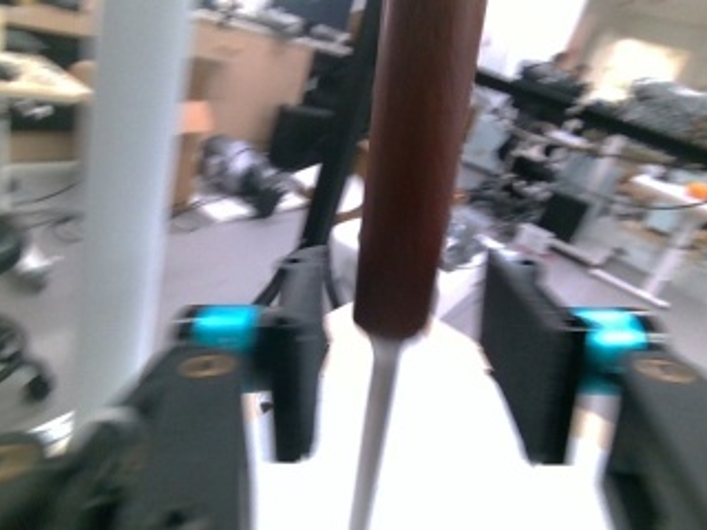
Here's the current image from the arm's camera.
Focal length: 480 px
From the brown wooden handle at [418, 166] to the surface at [436, 182] it is 0.004 metres.
A string stretched from the surface at [7, 330] to the surface at [197, 367] would measure 1.356 metres.
The surface at [325, 230] and the surface at [659, 480] sit about 1.449 metres from each other.
From the look of it, the brown wooden handle at [418, 166] is 0.077 metres from the camera.
The surface at [659, 480] appears at a camera distance of 0.060 metres.
From the lens, the surface at [325, 230] is about 1.498 metres away.
The surface at [515, 96] lies at a distance from the surface at [241, 115] of about 2.195 metres.
